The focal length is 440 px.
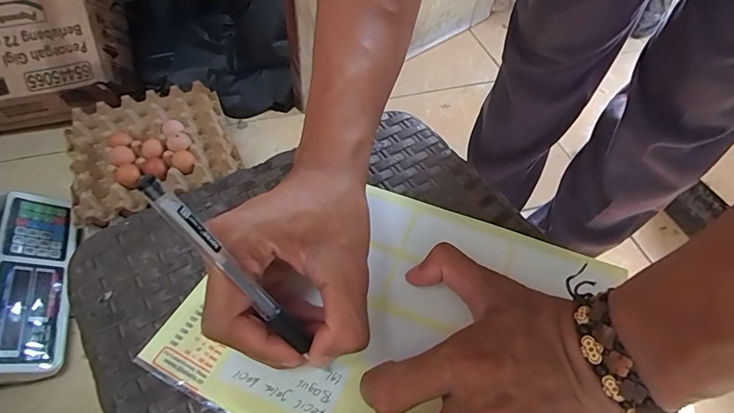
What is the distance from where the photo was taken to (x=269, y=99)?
1.071 metres

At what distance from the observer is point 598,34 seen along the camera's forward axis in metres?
0.492

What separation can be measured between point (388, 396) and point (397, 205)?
14.0 centimetres

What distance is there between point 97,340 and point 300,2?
769 mm

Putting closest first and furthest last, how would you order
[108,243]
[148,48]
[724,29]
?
[108,243] → [724,29] → [148,48]

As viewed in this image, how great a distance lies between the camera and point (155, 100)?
0.944 metres

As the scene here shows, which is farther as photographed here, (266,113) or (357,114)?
(266,113)

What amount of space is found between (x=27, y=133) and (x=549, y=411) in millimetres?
1148

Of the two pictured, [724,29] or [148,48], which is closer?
[724,29]

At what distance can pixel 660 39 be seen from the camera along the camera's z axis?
0.471m

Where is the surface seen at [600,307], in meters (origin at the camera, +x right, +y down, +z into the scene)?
(0.112, 0.048, 0.211)

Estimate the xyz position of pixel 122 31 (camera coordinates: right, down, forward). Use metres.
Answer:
(-0.552, -0.395, 0.992)

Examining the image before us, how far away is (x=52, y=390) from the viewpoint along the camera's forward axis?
0.660 metres

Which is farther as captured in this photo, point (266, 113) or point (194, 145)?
point (266, 113)

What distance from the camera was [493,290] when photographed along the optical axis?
238 mm

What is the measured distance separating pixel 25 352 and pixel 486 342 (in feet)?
2.338

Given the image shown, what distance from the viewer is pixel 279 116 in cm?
104.3

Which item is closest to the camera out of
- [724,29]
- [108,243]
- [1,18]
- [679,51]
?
[108,243]

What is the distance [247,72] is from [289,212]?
3.104 ft

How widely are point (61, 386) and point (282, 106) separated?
70.5 cm

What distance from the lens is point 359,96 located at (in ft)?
0.886

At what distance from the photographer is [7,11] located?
85.7cm

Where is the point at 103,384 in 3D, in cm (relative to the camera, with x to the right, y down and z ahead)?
(-13.6, 9.2, 22.7)
